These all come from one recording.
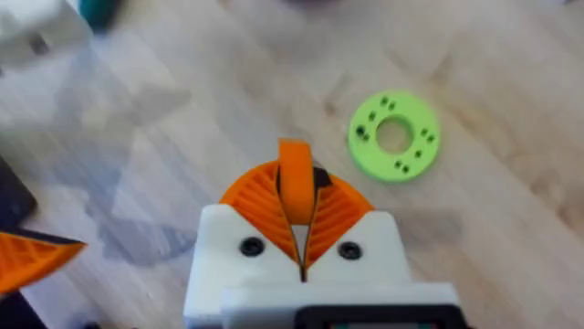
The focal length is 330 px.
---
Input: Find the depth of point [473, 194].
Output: 33.4cm
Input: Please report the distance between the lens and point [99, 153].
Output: 36.0cm
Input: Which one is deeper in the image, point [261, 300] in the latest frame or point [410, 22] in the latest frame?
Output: Point [410, 22] in the latest frame
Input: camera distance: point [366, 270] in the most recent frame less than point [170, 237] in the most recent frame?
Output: Yes
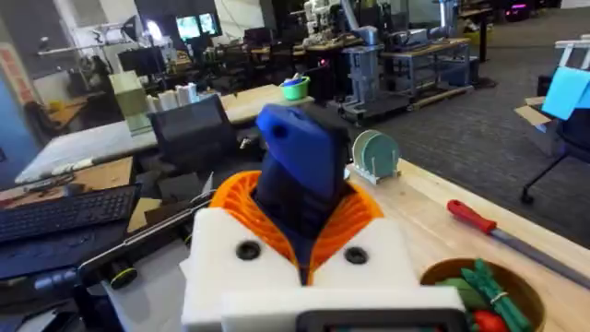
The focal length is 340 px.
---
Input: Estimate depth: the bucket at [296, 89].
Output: 241.0cm
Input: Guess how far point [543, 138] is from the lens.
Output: 282.1cm
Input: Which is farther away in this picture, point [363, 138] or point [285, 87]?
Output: Point [285, 87]
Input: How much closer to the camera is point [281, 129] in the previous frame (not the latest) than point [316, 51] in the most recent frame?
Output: 451.3cm
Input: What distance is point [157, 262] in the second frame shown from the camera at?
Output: 28.5cm
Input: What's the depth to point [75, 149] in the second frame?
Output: 226.4cm
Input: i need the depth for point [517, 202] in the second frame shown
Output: 227.3cm
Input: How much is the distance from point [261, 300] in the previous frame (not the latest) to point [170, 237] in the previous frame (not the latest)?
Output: 27.5cm
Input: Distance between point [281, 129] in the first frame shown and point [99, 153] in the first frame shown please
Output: 19.9cm
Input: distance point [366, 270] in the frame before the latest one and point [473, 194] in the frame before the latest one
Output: 25.5cm
